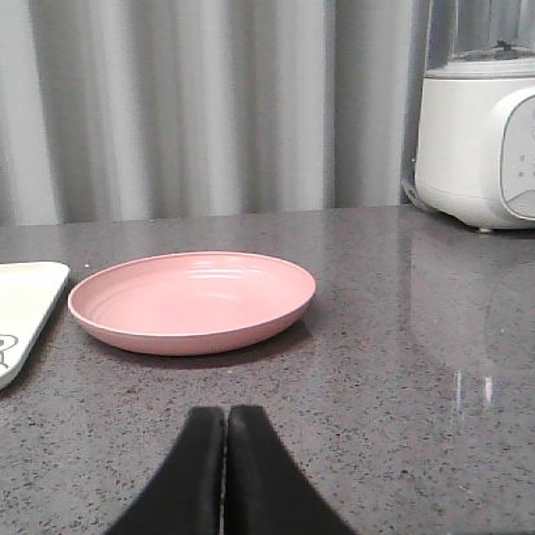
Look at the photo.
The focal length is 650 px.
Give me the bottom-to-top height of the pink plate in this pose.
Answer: ~2.9 centimetres
